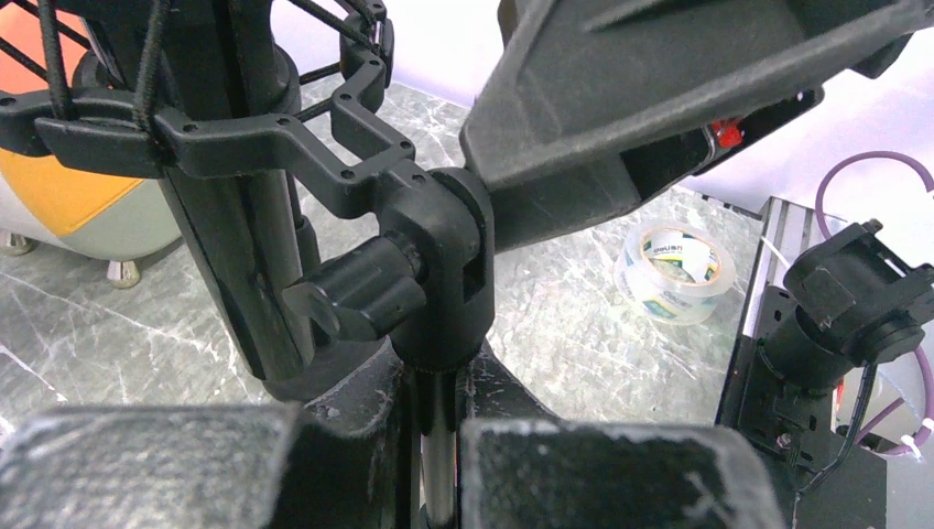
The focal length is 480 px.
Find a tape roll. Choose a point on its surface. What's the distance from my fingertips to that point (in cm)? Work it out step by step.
Where the fingertips would meet: at (446, 323), depth ≈ 14.9 cm
Tape roll: at (663, 292), depth ≈ 45.5 cm
Ahead = object depth - fingertip depth = 45.5 - 14.9 = 30.6 cm
Right of the fingertips ≈ 19.6 cm
Down from the fingertips ≈ 0.7 cm
Total distance = sqrt(ahead^2 + right^2 + down^2) = sqrt(30.6^2 + 19.6^2 + 0.7^2) = 36.3 cm
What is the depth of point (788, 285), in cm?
38.2
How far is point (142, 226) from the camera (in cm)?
42.6
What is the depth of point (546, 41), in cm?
8.8
